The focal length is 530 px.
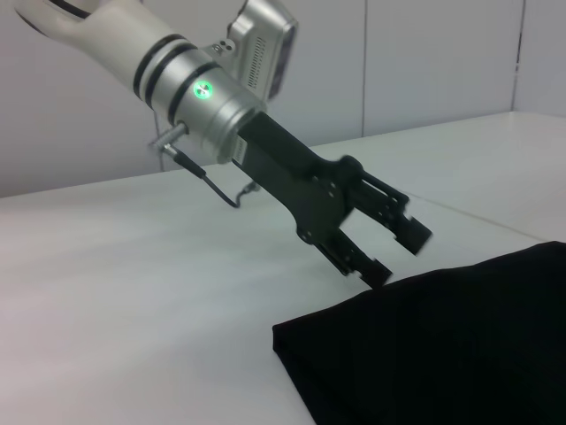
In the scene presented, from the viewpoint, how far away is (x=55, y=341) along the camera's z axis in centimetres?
39.2

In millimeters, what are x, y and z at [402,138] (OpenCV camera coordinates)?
(215, -142, 1009)

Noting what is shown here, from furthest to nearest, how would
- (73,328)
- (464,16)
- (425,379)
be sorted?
(464,16) > (73,328) > (425,379)

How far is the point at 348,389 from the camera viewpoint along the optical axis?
0.314m

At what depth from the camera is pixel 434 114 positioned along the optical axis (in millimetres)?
1118

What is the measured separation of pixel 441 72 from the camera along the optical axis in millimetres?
1089

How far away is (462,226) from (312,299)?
0.224m

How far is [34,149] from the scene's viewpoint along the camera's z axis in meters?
0.792

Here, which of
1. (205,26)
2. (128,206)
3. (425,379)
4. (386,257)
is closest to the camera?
(425,379)

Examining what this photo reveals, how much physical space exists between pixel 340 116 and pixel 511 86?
437 millimetres

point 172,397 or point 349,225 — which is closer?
point 172,397

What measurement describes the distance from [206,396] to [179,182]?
48.9 cm

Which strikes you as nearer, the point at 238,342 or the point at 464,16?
the point at 238,342

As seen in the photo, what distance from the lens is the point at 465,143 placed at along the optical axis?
953 mm

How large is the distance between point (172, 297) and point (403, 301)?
188 mm

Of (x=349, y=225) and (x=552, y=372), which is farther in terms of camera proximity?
(x=349, y=225)

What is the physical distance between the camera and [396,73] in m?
1.039

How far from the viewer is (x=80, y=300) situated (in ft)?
1.469

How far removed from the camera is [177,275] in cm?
48.6

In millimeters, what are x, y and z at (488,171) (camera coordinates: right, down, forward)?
(287, -61, 775)

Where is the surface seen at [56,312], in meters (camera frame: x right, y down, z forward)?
(-0.185, 0.079, 0.430)

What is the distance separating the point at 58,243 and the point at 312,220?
325 millimetres

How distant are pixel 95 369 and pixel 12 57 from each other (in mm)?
561
